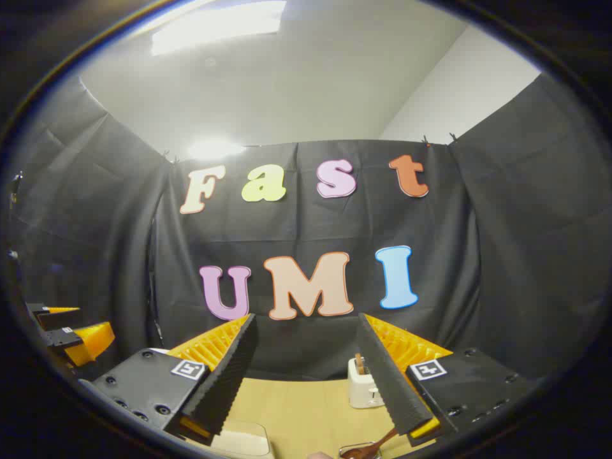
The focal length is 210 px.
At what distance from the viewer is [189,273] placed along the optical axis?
2.763 ft

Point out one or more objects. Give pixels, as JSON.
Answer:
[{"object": "chopstick holder", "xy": [343, 452]}]

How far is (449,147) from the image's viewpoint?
1094 mm

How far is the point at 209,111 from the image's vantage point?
1.698 m

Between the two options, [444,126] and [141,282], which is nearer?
[141,282]

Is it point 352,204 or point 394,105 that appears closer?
point 352,204

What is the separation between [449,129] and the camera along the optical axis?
49.42 inches

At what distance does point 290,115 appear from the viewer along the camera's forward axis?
2.063m

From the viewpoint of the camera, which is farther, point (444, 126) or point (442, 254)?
point (444, 126)

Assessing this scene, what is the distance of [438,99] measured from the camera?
4.465 feet

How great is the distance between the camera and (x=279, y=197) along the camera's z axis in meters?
0.971

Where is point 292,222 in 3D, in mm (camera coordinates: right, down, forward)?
(-60, -38, 938)

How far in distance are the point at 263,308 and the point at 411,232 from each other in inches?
30.42

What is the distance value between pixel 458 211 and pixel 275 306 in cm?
103.6

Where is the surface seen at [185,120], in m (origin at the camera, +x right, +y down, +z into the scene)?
(-1.376, -1.407, 1.708)

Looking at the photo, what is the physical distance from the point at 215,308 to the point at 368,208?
892mm

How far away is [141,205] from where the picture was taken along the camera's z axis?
2.644 feet

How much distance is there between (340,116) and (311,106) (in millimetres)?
447
